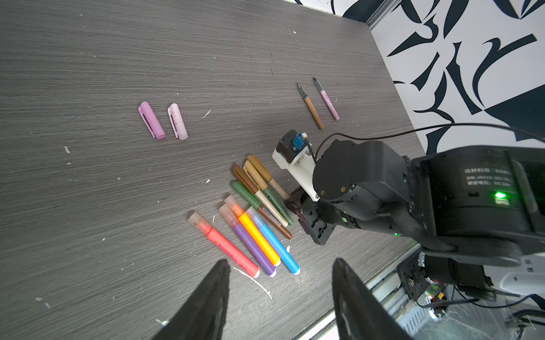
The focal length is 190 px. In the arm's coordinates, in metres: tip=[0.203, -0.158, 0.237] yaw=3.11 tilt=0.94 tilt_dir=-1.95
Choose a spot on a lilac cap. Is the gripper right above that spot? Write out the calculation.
Lilac cap: pixel (152, 120)
Spot straight below the gripper: (213, 255)
Offset right in the picture ≈ -0.115 m
Offset up in the picture ≈ 0.180 m
Picture right, in the arm's axes = (cos(yaw), sin(yaw)) = (cos(3.11), sin(3.11)) = (-1.000, 0.032)
Picture up, in the arm's axes = (-sin(yaw), cos(yaw)) = (-0.032, -1.000)
Move = offset right · picture right + offset up · picture up = -0.115 · (-1.000, 0.032) + 0.180 · (-0.032, -1.000) = (0.109, -0.184) m
Target = tip + move = (0.203, -0.158) + (0.109, -0.184) = (0.312, -0.342) m
Length of the move = √(0.109² + (-0.184)²) = 0.214 m
Lined up (within 0.02 m)? 0.214 ≥ 0.02, so no
